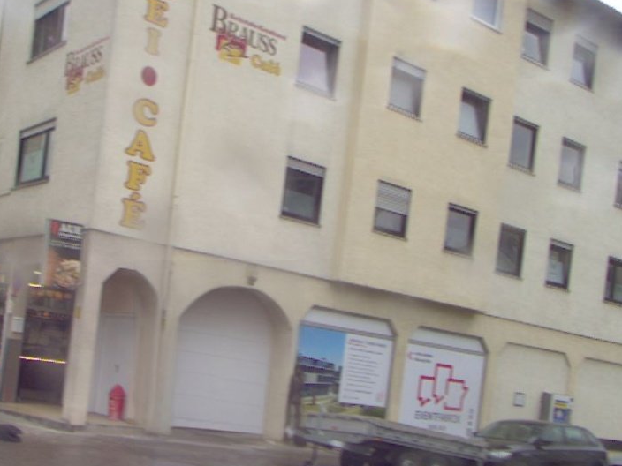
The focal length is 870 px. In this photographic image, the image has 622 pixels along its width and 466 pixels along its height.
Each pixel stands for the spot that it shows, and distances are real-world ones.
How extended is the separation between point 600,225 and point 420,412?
878 centimetres

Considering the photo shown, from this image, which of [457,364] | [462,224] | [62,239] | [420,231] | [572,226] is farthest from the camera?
[572,226]

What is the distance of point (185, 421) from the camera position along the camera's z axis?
17.5 metres

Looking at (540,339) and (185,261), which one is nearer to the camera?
(185,261)

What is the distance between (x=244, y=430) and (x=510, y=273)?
9.52 m

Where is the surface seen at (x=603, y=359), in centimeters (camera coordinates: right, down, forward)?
(857, 372, 2763)

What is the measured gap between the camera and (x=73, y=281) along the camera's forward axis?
15880 mm

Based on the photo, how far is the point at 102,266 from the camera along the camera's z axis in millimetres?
16195

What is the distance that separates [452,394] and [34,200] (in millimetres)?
11723

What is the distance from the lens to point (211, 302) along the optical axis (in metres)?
18.0

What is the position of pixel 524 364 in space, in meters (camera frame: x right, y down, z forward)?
(5.78, 3.55, 25.12)

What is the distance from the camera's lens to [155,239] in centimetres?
1697

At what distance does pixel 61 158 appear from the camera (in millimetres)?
17502

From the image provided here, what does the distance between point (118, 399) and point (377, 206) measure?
7494 millimetres

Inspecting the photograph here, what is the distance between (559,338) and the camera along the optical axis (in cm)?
2621

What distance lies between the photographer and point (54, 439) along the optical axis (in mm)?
14621

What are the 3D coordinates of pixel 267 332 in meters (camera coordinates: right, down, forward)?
(-0.96, 2.07, 19.02)

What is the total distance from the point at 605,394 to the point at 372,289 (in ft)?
35.2

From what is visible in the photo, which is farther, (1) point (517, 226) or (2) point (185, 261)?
(1) point (517, 226)

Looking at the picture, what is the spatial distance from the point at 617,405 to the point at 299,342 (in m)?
13.2

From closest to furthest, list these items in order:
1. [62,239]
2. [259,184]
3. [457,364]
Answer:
[62,239] → [259,184] → [457,364]

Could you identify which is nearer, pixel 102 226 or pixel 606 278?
pixel 102 226

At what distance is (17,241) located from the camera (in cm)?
1863
